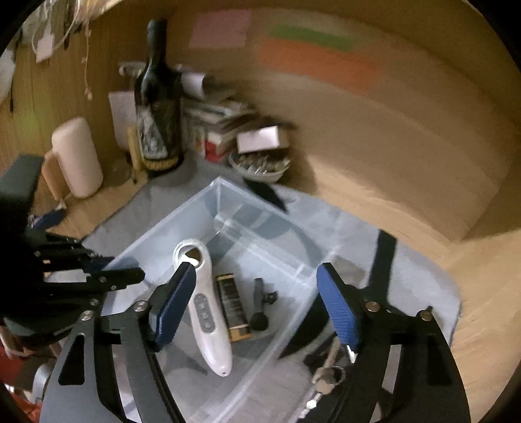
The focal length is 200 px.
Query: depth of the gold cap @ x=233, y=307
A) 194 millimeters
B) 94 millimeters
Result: A) 194 millimeters
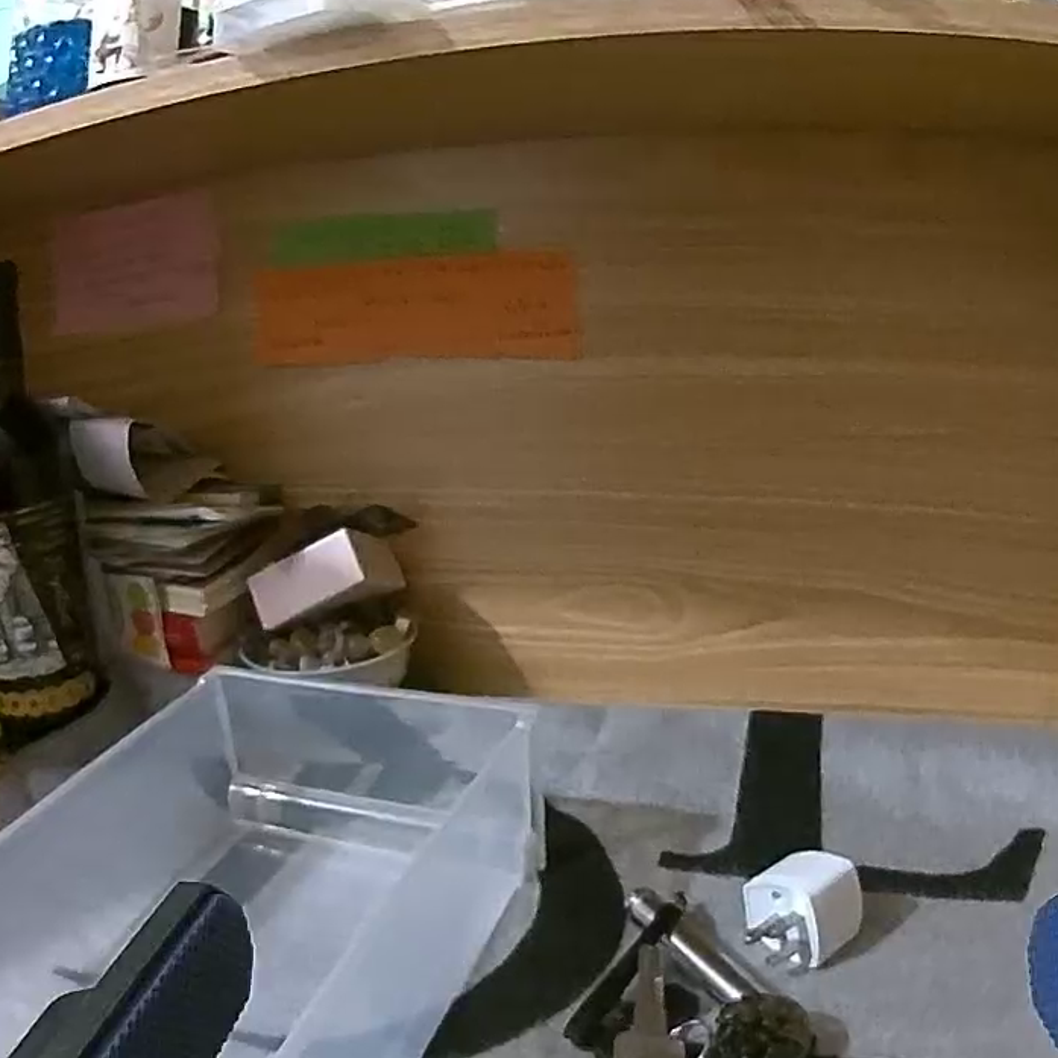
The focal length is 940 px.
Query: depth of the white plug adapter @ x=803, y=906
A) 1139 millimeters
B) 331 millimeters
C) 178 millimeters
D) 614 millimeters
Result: B) 331 millimeters
